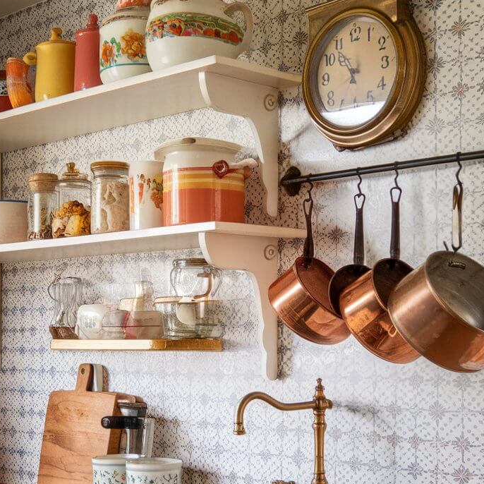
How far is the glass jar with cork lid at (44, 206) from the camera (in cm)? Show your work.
Opposite edges: (43, 172), (43, 239)
Actual span ≈ 18.0 cm
Apparent span = 239 - 172 = 67 px
Focal length ≈ 900 px
Depth = focal length · actual span / apparent span = 900 · 18.0 / 67 = 241.8 cm
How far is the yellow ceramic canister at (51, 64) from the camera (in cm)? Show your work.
Opposite edges: (53, 27), (53, 98)
Actual span ≈ 18.5 cm
Apparent span = 98 - 27 = 71 px
Depth = focal length · actual span / apparent span = 900 · 18.5 / 71 = 234.5 cm
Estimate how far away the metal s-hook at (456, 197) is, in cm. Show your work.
Opposite edges: (458, 154), (455, 252)
Actual span ≈ 18.5 cm
Apparent span = √((458 - 455)² + (252 - 154)²) = 98 px
Depth = focal length · actual span / apparent span = 900 · 18.5 / 98 = 169.9 cm
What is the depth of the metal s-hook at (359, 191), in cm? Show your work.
Opposite edges: (357, 168), (357, 213)
Actual span ≈ 9.5 cm
Apparent span = 213 - 168 = 45 px
Depth = focal length · actual span / apparent span = 900 · 9.5 / 45 = 190.0 cm
